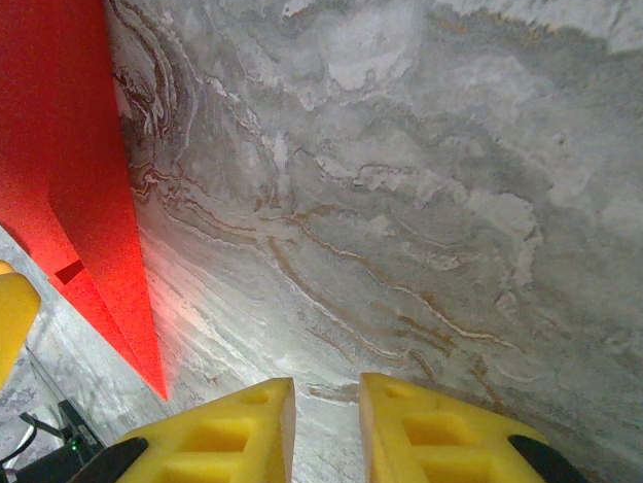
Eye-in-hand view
Estimate the camera's range to point [543, 333]. No need to be exact. Reply in plain English.
In this image, the depth of point [543, 333] is roughly 7 cm.

Estimate the camera's range to point [560, 203]. No need to be exact. Reply in plain English.
In this image, the depth of point [560, 203] is roughly 7 cm.

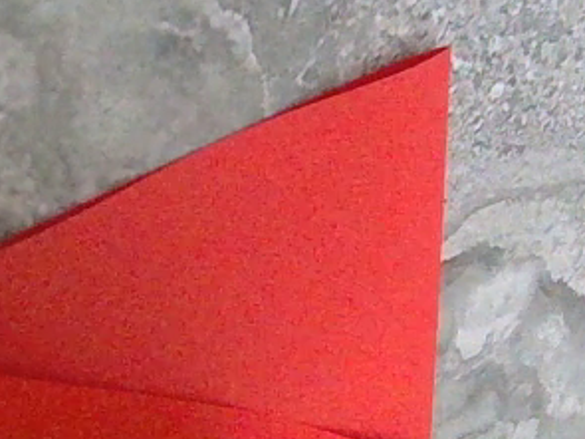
Estimate the camera's range to point [463, 398]. No need to be exact. Reply in plain English.
In this image, the depth of point [463, 398] is roughly 13 cm.

Estimate the camera's range to point [544, 159]. No need to be exact. Reply in plain English.
In this image, the depth of point [544, 159] is roughly 13 cm.

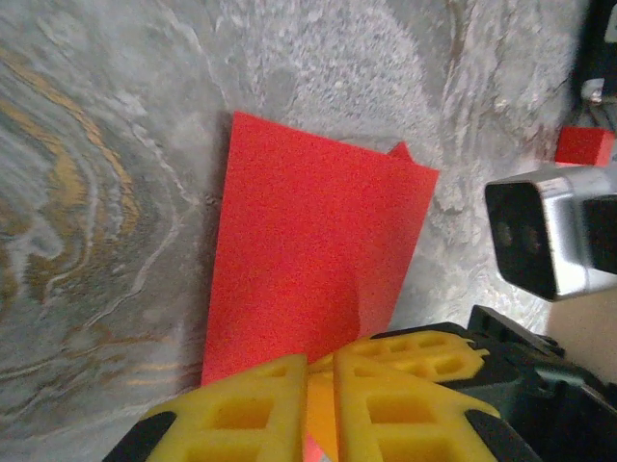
Estimate the camera's range to point [482, 110]. No need to be exact. Reply in plain English.
In this image, the depth of point [482, 110] is roughly 20 cm.

Estimate the camera's range to point [475, 240]. No need to be exact. Reply in plain English.
In this image, the depth of point [475, 240] is roughly 23 cm.

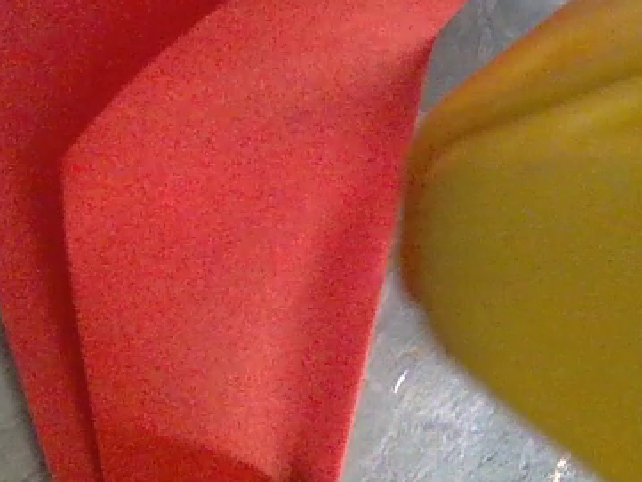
Estimate the camera's range to point [290, 22]. No need to be exact. Reply in plain English.
In this image, the depth of point [290, 22] is roughly 7 cm.

Estimate the camera's range to point [312, 374]. No need to be exact. Reply in plain English.
In this image, the depth of point [312, 374] is roughly 9 cm.

